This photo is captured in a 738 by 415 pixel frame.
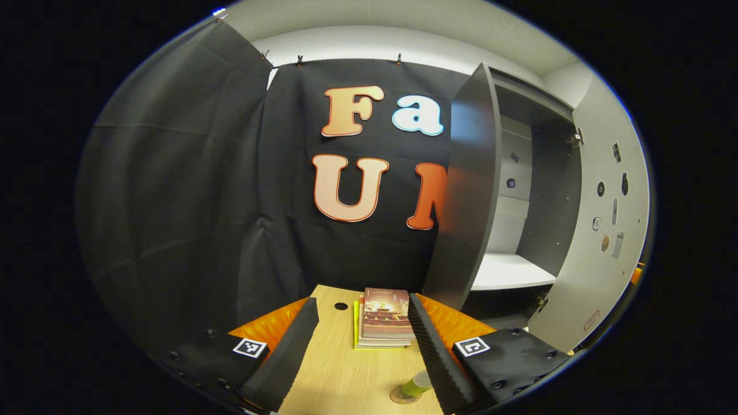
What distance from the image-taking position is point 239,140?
0.599 metres

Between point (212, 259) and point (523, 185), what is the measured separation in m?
1.178

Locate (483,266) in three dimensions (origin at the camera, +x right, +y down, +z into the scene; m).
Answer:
(0.334, 0.191, 0.470)

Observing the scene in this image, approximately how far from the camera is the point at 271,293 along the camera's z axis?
0.766 meters

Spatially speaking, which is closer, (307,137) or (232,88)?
(232,88)

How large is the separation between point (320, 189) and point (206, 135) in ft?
1.742

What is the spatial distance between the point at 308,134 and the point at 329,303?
0.837 metres

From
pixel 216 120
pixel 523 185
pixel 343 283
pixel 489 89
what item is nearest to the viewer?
pixel 489 89

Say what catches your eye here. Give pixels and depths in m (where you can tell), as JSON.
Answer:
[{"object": "small green bottle", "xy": [416, 383]}, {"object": "wooden table", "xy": [339, 372]}, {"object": "grey cabinet", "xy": [551, 191]}, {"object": "bare white shelf", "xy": [508, 270], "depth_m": 0.430}]

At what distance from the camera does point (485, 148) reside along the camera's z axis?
1.180 ft

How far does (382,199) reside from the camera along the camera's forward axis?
782 mm

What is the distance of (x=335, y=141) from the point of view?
77.5 centimetres

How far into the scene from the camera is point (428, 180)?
74.6 cm

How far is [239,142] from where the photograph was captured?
1.975ft

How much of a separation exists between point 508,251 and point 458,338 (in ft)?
2.439

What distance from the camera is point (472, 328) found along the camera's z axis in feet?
0.265

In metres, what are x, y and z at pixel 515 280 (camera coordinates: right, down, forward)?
(0.383, 0.209, 0.361)

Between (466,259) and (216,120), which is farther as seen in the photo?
(216,120)
